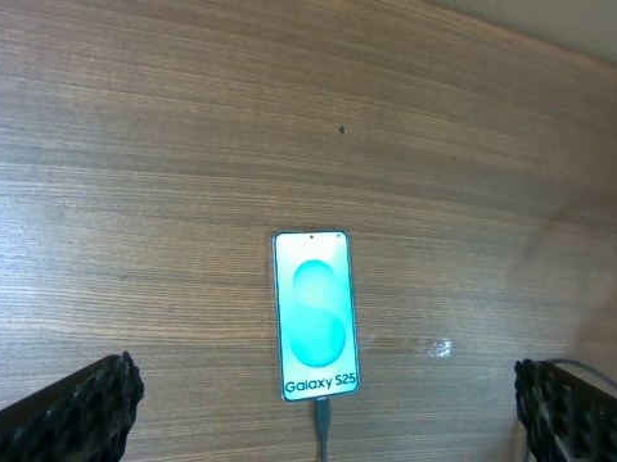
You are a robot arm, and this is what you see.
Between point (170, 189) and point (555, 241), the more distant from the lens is point (555, 241).
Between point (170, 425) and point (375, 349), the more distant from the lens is point (375, 349).
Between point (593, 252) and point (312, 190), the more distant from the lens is point (593, 252).
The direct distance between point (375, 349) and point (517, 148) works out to 29 cm.
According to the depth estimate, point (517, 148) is 47 cm from the camera.
